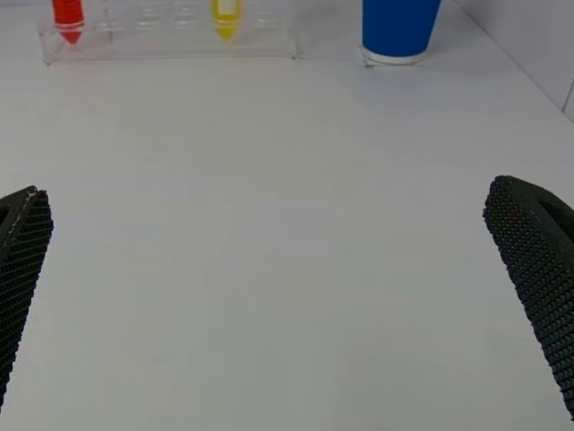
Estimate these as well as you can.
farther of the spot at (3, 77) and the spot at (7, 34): the spot at (7, 34)
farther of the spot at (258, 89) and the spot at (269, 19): the spot at (269, 19)
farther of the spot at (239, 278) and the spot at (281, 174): the spot at (281, 174)
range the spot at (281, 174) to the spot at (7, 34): 0.380 m
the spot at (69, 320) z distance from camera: 0.276 m
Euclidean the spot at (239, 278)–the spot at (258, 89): 0.228 m
